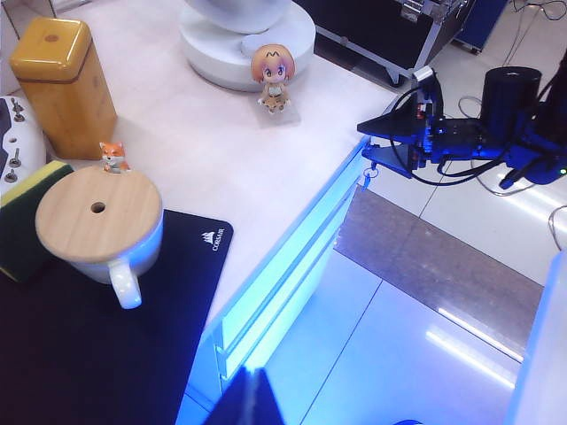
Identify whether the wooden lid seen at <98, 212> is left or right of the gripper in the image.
left
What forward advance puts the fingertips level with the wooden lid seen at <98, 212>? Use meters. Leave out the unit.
0.253
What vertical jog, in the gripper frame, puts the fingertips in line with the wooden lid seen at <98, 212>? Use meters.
0.097 down
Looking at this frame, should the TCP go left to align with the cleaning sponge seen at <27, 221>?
Yes.
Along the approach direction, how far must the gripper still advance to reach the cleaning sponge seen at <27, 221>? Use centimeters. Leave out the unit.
25.6
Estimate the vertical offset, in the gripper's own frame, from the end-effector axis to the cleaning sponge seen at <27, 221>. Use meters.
0.108 down
